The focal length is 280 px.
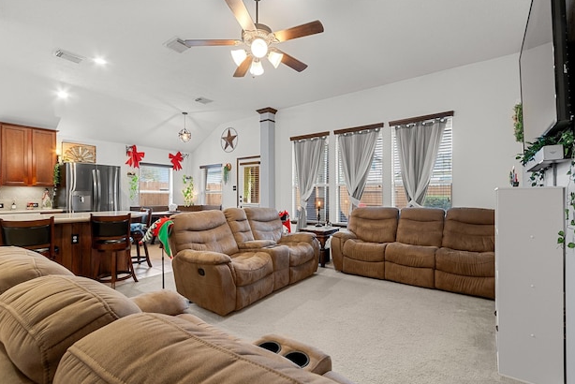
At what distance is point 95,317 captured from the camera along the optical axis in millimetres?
691

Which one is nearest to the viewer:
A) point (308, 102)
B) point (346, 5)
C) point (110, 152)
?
point (346, 5)

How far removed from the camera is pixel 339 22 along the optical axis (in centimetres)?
339

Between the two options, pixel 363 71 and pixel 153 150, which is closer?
pixel 363 71

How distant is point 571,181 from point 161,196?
8.37 meters

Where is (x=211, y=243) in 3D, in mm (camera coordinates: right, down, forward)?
(-930, 624, 3431)

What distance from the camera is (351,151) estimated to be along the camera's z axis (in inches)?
211

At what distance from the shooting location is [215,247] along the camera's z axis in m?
3.45

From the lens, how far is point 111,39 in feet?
12.3

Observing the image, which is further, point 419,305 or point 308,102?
point 308,102

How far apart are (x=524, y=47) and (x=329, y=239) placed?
3.87 m

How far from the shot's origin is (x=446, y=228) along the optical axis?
12.8 feet

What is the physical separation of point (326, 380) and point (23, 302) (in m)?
0.84

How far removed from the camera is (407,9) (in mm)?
3144

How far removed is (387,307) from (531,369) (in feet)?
4.34

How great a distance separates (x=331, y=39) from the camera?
12.3 feet

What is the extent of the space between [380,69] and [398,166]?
162 cm

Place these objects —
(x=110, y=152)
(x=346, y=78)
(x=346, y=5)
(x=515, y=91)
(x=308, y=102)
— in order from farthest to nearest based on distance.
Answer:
(x=110, y=152)
(x=308, y=102)
(x=346, y=78)
(x=515, y=91)
(x=346, y=5)

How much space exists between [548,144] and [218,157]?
6.94 meters

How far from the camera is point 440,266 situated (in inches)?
139

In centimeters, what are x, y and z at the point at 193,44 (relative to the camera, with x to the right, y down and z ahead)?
(-98, -154, 296)

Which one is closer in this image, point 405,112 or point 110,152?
point 405,112

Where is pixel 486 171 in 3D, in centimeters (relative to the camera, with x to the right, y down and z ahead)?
(296, -30, 418)
